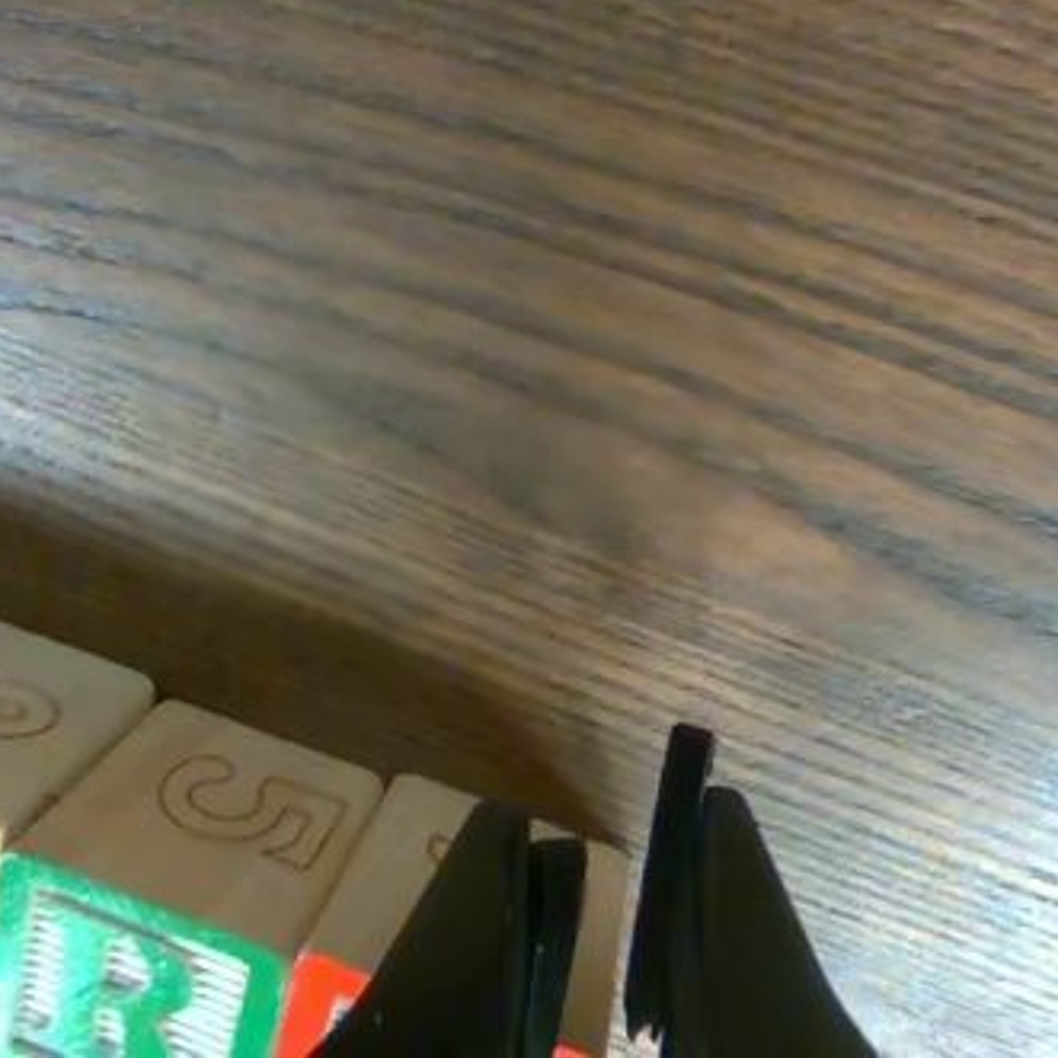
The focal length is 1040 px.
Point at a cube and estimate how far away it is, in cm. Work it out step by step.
Position in the image: (171, 877)
Edge pixels: (18, 844), (288, 960)
Span in the image = √((288 - 18)² + (960 - 844)²) = 294 px
Real span ≈ 2.9 cm
Distance from the camera = focal length · real span / span in the image = 1040 · 2.9 / 294 = 10.3 cm
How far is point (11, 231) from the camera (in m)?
0.11
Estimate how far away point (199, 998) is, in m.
0.10
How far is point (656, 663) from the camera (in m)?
0.11
